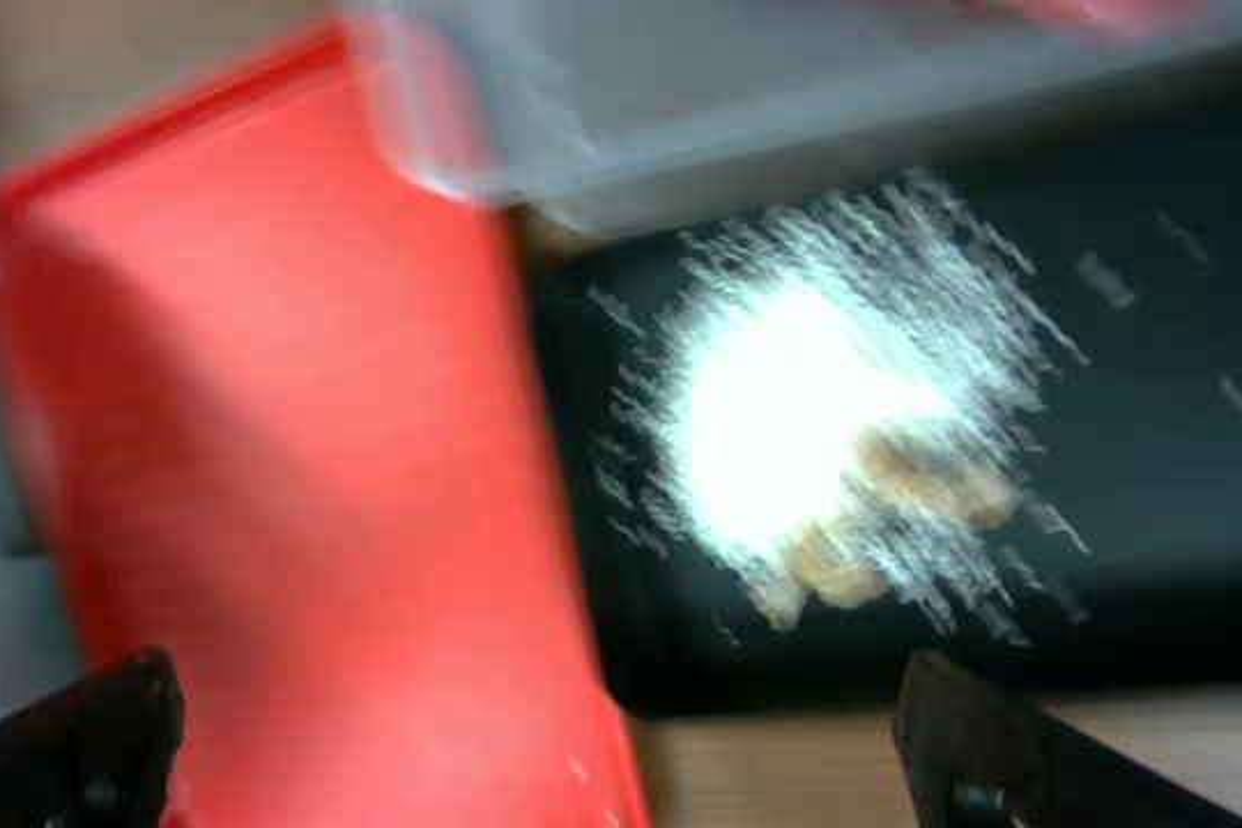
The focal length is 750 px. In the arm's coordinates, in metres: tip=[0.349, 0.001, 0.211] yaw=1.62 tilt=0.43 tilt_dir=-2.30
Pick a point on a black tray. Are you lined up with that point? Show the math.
Black tray: pixel (1151, 194)
Spot straight below the gripper: (709, 434)
Offset right in the picture ≈ 0.138 m
Offset up in the picture ≈ 0.086 m
Picture right, in the arm's axes = (cos(yaw), sin(yaw)) = (cos(1.62), sin(1.62)) = (-0.049, 0.999)
Picture up, in the arm's axes = (-sin(yaw), cos(yaw)) = (-0.999, -0.049)
Move = offset right · picture right + offset up · picture up = 0.138 · (-0.049, 0.999) + 0.086 · (-0.999, -0.049) = (-0.093, 0.134) m
Goal = tip + move = (0.349, 0.001) + (-0.093, 0.134) = (0.256, 0.135) m
Distance to move = √((-0.093)² + 0.134²) = 0.163 m
Lined up (within 0.02 m)? 0.163 ≥ 0.02, so no
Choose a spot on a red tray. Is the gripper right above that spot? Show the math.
Red tray: pixel (256, 307)
Spot straight below the gripper: (709, 434)
Offset right in the picture ≈ -0.216 m
Offset up in the picture ≈ 0.052 m
Picture right, in the arm's axes = (cos(yaw), sin(yaw)) = (cos(1.62), sin(1.62)) = (-0.049, 0.999)
Picture up, in the arm's axes = (-sin(yaw), cos(yaw)) = (-0.999, -0.049)
Move = offset right · picture right + offset up · picture up = -0.216 · (-0.049, 0.999) + 0.052 · (-0.999, -0.049) = (-0.041, -0.218) m
Goal = tip + move = (0.349, 0.001) + (-0.041, -0.218) = (0.308, -0.217) m
Distance to move = √((-0.041)² + (-0.218)²) = 0.222 m
Lined up (within 0.02 m)? 0.222 ≥ 0.02, so no
